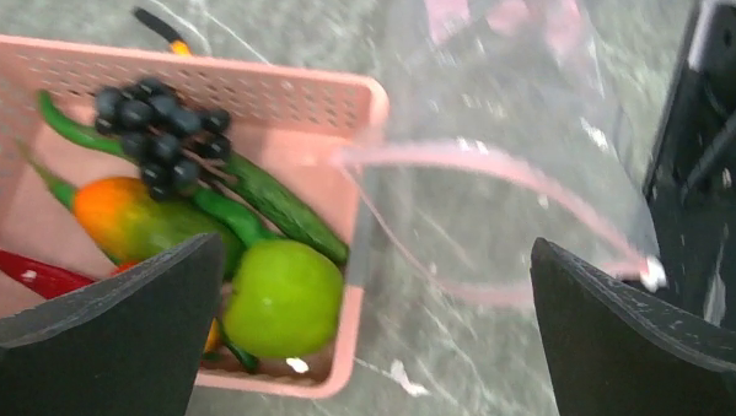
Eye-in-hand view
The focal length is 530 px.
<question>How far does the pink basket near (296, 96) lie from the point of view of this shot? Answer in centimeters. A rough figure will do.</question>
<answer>The distance between the lens and the pink basket near (296, 96) is 39 centimeters.</answer>
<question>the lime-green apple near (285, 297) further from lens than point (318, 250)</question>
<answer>No</answer>
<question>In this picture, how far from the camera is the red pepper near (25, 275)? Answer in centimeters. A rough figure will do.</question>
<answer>From where the picture was taken, the red pepper near (25, 275) is about 37 centimeters away.</answer>
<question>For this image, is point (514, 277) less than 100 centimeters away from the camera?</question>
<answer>Yes</answer>
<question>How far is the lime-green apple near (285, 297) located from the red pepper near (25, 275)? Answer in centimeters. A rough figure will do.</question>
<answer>Going straight from the lime-green apple near (285, 297) to the red pepper near (25, 275) covers 19 centimeters.</answer>
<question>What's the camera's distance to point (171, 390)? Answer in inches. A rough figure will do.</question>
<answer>The depth of point (171, 390) is 5 inches.</answer>
